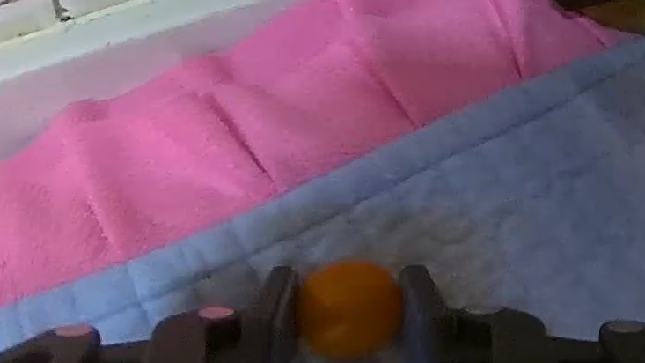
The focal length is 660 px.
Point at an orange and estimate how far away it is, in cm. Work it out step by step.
Location: (348, 303)
Endpoints: (349, 258), (349, 358)
Size in the image = 358 - 258 = 100 px
Real size ≈ 2.2 cm
Distance from the camera = focal length * real size / size in the image = 660 * 2.2 / 100 = 14.5 cm
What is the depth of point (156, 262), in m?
0.164
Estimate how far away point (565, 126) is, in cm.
21.3
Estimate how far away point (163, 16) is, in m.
0.206
